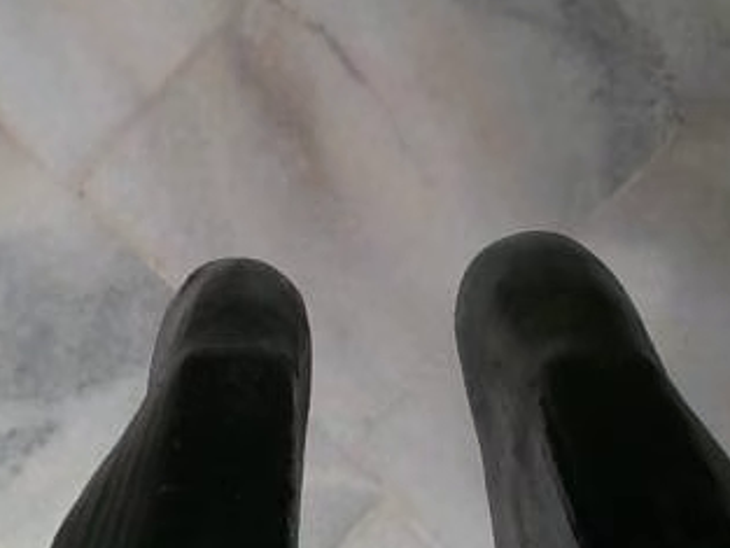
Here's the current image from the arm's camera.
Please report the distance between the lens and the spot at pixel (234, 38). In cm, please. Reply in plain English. The z-distance from the camera to the spot at pixel (234, 38) is 67.2cm.
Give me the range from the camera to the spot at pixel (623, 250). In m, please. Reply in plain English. The distance from the camera to the spot at pixel (623, 250) is 0.644m.
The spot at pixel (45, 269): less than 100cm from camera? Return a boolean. True
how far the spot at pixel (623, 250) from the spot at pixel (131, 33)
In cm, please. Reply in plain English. As the crow flies, the spot at pixel (623, 250) to the spot at pixel (131, 33) is 38.0cm.
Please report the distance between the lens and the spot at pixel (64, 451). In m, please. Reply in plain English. Looking through the camera, the spot at pixel (64, 451) is about 0.683m away.
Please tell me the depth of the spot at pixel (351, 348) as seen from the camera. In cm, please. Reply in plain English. The distance from the camera to the spot at pixel (351, 348) is 66.2cm.
